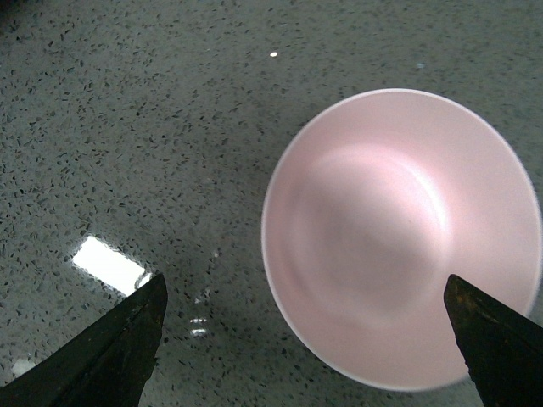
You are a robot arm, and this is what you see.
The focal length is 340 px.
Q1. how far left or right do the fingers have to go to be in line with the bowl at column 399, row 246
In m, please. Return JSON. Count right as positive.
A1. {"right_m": 0.057}

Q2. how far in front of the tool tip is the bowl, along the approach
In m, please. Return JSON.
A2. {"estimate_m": 0.064}

